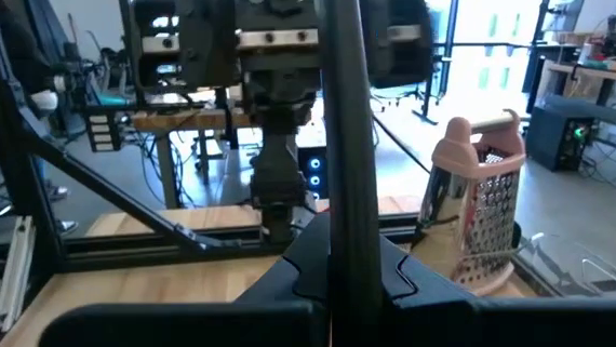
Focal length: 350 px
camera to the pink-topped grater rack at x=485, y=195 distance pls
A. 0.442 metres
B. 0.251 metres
A

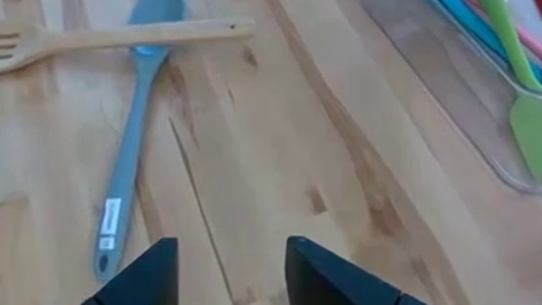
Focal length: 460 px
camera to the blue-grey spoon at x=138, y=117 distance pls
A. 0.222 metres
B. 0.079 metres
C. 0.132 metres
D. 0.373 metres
D

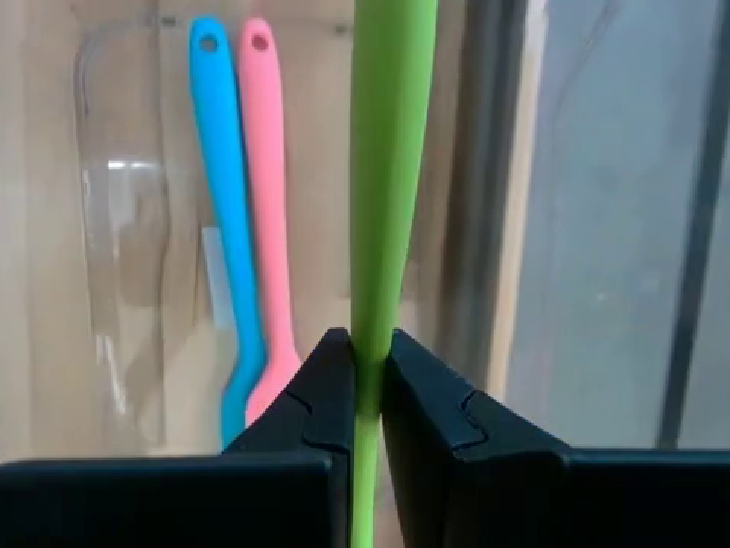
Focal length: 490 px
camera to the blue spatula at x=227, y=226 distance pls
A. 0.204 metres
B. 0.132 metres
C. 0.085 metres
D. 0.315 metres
A

